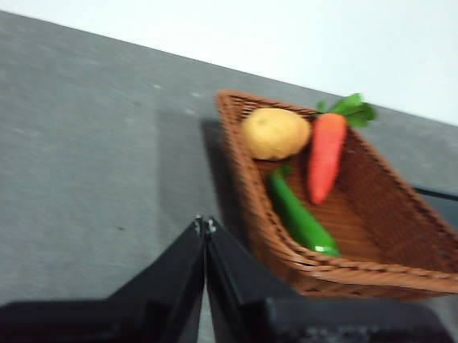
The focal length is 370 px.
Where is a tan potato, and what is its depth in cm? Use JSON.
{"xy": [273, 132], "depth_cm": 42.0}
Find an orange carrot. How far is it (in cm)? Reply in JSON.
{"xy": [326, 155], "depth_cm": 42.7}
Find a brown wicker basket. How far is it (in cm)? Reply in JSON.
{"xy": [417, 271], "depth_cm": 26.2}
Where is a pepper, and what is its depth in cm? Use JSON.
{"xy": [300, 216], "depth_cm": 31.9}
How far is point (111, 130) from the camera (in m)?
0.427
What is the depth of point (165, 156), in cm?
41.4
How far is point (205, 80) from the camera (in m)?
0.675
